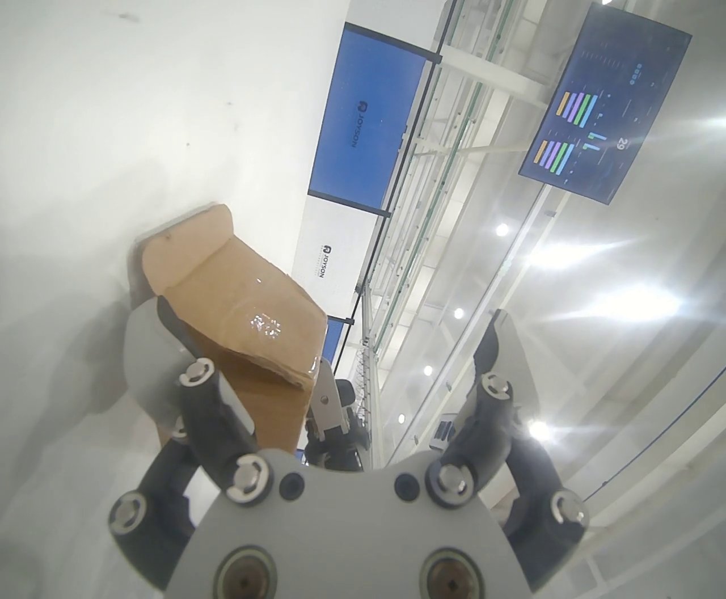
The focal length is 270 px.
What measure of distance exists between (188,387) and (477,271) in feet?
16.56

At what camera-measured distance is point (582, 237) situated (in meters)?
3.52

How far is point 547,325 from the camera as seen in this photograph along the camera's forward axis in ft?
13.22

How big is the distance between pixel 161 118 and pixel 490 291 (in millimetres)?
4580

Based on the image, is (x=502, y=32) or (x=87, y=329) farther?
(x=502, y=32)

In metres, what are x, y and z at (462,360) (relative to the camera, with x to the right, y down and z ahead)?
(1.937, 1.076, 4.753)

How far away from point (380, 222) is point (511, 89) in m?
1.78

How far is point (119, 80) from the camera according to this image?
0.07m

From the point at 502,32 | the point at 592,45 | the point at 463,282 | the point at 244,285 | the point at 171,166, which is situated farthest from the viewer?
the point at 463,282

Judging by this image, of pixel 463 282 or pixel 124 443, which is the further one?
pixel 463 282

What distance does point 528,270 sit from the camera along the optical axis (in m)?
4.02

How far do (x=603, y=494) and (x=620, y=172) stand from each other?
12.879ft

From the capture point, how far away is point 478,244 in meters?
4.57

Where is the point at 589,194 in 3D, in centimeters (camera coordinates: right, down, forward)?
(238.4, -105.8, 260.1)

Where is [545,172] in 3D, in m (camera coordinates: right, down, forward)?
(1.909, -1.259, 2.594)

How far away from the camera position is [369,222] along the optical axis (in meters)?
3.14

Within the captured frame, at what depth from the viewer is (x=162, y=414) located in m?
0.08

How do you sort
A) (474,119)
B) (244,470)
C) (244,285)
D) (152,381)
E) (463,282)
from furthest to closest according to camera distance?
(463,282) > (474,119) > (244,285) > (152,381) > (244,470)

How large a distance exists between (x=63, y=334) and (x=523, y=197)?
4.76 meters

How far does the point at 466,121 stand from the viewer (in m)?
3.86

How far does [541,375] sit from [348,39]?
5080 mm

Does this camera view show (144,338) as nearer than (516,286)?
Yes

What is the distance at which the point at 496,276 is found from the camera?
4.04 m
